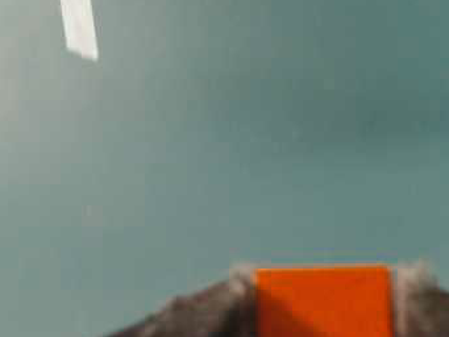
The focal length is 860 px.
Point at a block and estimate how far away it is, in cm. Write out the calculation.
Location: (324, 331)
Edges: (258, 335), (392, 330)
Span in the image = sqrt((392 - 258)**2 + (335 - 330)**2) = 134 px
Physical span ~ 2.4 cm
Distance = focal length * physical span / span in the image = 860 * 2.4 / 134 = 15.4 cm
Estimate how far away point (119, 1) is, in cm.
32.5
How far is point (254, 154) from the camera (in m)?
0.320
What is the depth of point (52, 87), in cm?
32.4
